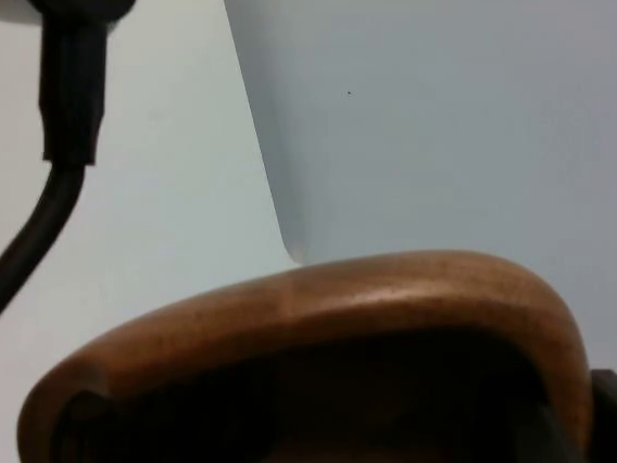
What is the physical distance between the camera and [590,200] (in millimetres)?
464

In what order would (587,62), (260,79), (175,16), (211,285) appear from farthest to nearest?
(260,79) → (211,285) → (175,16) → (587,62)

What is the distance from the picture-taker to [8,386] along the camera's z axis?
0.366m

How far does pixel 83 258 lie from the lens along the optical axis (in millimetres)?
407

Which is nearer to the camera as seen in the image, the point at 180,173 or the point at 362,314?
the point at 362,314

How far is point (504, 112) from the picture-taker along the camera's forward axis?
0.465m

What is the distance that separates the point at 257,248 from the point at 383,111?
0.528 ft

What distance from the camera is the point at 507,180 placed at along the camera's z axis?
1.605ft

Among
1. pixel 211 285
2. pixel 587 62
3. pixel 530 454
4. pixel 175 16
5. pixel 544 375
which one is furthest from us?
pixel 211 285

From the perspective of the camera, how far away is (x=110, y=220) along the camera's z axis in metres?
0.425

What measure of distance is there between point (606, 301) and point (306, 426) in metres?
0.422

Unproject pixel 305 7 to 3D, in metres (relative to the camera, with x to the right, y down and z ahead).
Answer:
(-0.002, -0.170, 0.507)

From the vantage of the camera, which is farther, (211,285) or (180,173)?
(211,285)

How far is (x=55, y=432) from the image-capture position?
0.376ft

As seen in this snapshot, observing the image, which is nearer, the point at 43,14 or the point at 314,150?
the point at 43,14

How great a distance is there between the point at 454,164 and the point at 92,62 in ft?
1.394

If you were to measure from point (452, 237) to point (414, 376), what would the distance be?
0.421 m

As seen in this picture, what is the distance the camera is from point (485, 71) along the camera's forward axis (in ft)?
1.504

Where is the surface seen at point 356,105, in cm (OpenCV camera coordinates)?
(3.8, -9.9, 52.6)

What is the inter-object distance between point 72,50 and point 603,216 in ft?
1.427

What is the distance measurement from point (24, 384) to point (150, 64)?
22.0 centimetres

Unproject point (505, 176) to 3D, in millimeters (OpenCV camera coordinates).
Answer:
(143, -40, 488)

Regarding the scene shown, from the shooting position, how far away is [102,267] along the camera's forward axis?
42.2 cm
